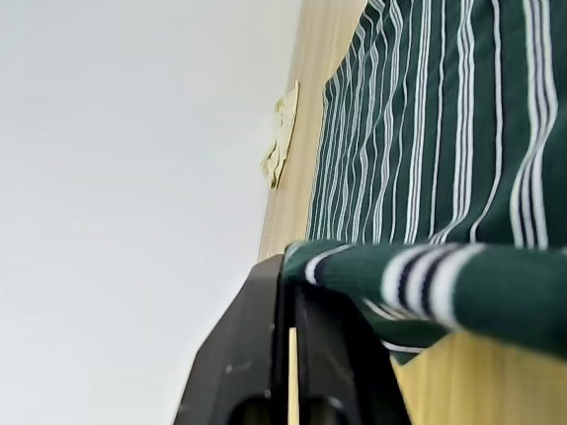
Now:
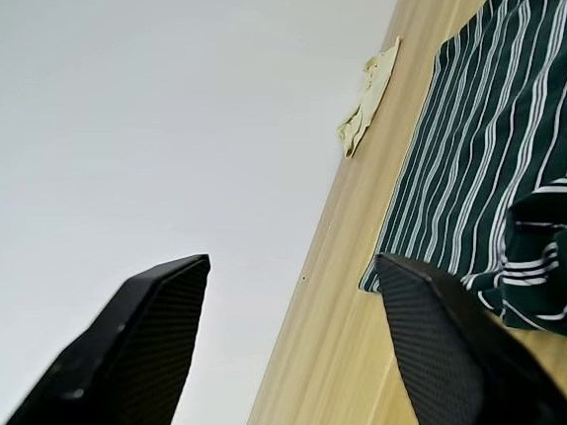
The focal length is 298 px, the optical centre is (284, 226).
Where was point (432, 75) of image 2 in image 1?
[322, 109]
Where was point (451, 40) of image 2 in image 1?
[332, 78]
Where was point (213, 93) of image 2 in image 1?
[130, 145]
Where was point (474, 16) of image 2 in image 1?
[344, 58]
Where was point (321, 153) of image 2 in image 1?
[249, 189]
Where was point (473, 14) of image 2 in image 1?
[343, 57]
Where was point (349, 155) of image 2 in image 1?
[273, 187]
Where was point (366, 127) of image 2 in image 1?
[284, 160]
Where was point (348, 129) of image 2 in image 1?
[269, 164]
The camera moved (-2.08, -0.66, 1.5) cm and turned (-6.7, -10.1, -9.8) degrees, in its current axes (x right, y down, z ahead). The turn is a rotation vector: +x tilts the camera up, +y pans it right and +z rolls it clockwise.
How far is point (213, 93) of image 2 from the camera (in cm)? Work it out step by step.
In image 1: (130, 145)
Lens distortion: small
Without the rotation = (130, 145) rotated by (6.7, 10.1, 9.8) degrees = (204, 93)
Shift in x = 204 - 213 = -9 px, too small to triangulate
Depth by eye: about 63.6 cm
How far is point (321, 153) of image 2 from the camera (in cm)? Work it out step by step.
In image 1: (249, 189)
Lens distortion: small
Without the rotation = (249, 189) rotated by (6.7, 10.1, 9.8) degrees = (311, 152)
Shift in x = 311 - 321 = -10 px
Pixels from centre = 311 - 284 = 27 px
Depth = (focal length * move right - pixels from centre * move ahead) / shift = (298 * (-2.08) - 27 * 1.5) / (-10) = (-619.84 - 40.5) / (-10) = -660.34 / (-10) = 66.0 cm
